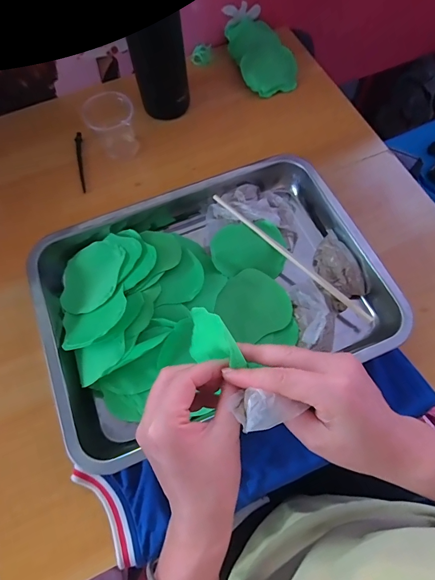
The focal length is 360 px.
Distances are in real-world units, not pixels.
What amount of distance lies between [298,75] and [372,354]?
1.575 feet

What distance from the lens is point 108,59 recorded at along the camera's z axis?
0.58m

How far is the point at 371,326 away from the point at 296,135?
0.30 meters

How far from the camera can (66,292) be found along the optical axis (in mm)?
412

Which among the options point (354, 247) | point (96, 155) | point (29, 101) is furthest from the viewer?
point (29, 101)

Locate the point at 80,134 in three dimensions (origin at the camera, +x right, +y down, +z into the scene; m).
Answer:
(-0.206, -0.232, 0.536)

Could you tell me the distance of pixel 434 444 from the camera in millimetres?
275

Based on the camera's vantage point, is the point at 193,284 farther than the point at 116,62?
No

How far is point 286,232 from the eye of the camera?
17.10 inches

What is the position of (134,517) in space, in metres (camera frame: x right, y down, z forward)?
(-0.076, 0.208, 0.328)

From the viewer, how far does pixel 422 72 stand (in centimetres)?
99.5

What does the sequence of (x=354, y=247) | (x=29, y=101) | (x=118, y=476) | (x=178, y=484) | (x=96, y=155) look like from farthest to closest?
(x=29, y=101) > (x=96, y=155) > (x=354, y=247) > (x=118, y=476) > (x=178, y=484)

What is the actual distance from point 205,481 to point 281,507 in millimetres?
195

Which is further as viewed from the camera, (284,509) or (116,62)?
(116,62)

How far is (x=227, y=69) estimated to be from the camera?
606mm

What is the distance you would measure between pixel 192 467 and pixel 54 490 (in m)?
0.20

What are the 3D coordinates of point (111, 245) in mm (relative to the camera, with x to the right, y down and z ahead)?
(-123, -52, 418)

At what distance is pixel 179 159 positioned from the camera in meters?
0.52

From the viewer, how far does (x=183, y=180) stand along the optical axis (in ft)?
1.62

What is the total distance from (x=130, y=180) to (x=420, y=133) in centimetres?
55.7

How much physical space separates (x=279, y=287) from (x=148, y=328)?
15.3 centimetres

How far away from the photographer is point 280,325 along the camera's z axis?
0.39 m

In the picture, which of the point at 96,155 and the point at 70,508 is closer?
the point at 70,508
